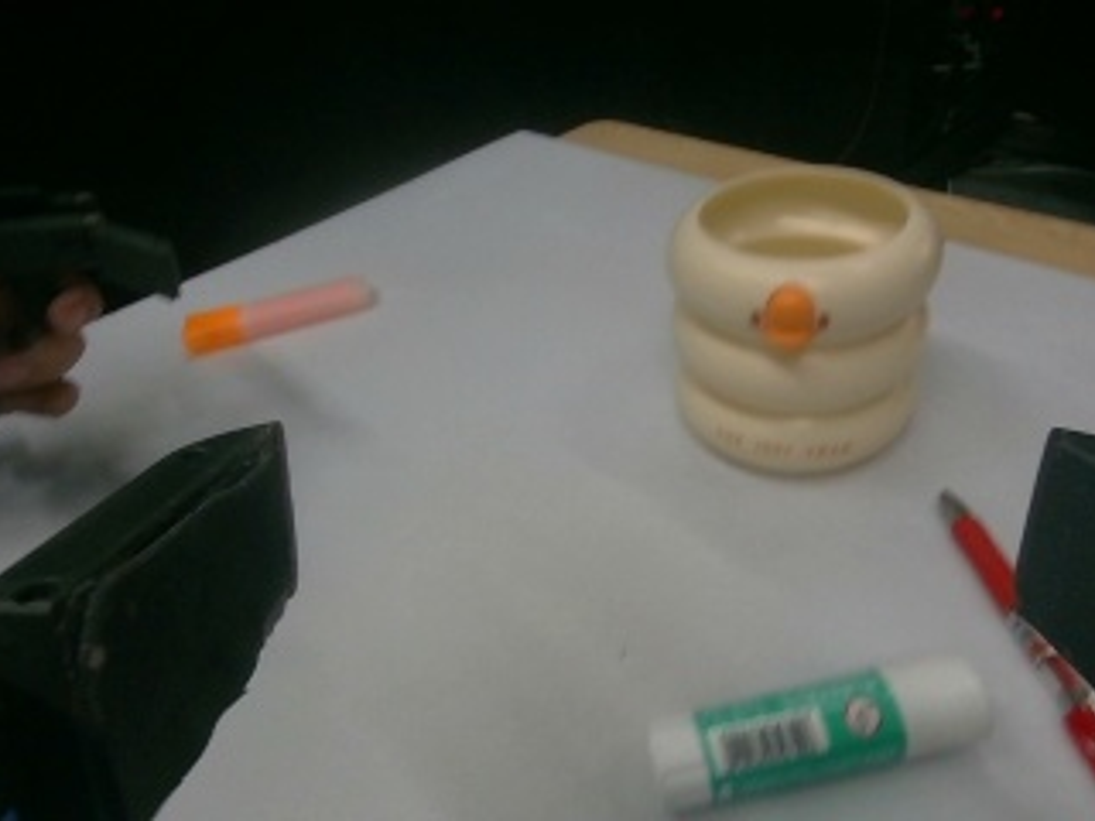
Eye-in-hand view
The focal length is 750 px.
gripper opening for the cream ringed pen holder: 9 cm
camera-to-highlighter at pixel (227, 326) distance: 45 cm
